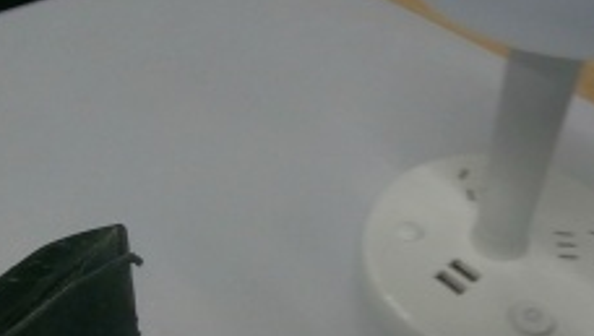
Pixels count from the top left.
Depth reading at the point at <181, 285>?
Roughly 26.6 cm.
Depth reading at the point at <358, 324>?
Roughly 24.1 cm.
Depth reading at the point at <558, 79>?
Roughly 16.9 cm.
Depth reading at the point at <467, 97>?
Roughly 35.6 cm.
